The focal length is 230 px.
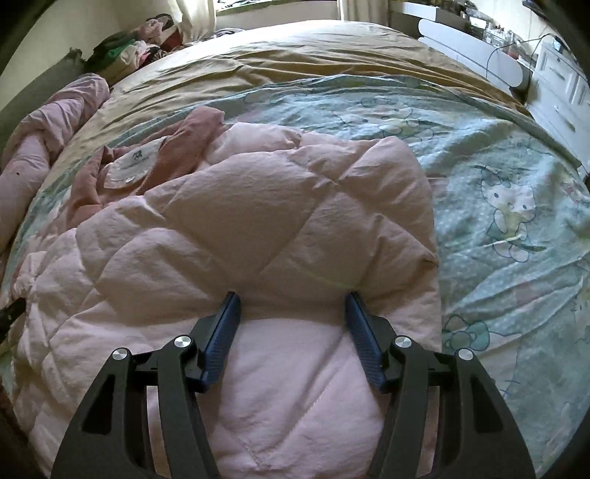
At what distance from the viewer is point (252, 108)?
0.855 ft

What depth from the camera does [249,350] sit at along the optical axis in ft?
0.321

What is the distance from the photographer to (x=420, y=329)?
0.297 ft

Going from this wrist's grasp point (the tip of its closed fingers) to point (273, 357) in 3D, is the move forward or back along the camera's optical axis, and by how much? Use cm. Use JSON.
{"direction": "back", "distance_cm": 3.4}

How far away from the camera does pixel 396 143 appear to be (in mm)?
128

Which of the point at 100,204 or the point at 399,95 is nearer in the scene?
the point at 100,204

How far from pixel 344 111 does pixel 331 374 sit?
26.0 centimetres

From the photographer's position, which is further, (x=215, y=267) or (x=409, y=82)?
(x=409, y=82)

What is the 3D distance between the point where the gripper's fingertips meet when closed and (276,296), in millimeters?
22

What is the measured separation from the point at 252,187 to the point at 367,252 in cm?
6.9

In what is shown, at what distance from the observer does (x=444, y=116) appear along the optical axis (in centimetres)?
20.7

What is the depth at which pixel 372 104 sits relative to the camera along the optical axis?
23.1cm

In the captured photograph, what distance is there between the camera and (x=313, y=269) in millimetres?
108

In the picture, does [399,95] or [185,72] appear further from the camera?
[185,72]

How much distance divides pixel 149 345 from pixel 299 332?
80 mm

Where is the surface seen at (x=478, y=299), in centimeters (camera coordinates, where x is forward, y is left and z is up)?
(11.2, -12.6, -3.9)

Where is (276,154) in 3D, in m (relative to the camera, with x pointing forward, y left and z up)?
(0.132, 0.011, 0.054)

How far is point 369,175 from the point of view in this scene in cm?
11.5

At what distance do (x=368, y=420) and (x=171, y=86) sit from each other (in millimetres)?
679

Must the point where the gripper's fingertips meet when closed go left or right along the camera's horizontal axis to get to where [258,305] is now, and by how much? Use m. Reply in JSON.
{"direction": "left", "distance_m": 0.019}

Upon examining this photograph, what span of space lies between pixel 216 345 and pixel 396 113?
283 mm

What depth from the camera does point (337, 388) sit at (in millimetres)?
82

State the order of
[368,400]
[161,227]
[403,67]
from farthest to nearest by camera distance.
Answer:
[403,67] → [161,227] → [368,400]

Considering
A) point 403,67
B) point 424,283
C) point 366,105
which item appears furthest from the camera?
point 403,67

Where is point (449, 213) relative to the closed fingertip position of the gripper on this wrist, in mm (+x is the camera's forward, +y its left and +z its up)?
(18, -122, 59)

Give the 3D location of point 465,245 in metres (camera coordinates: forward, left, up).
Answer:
(0.132, -0.127, -0.003)

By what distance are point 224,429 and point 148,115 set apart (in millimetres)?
518
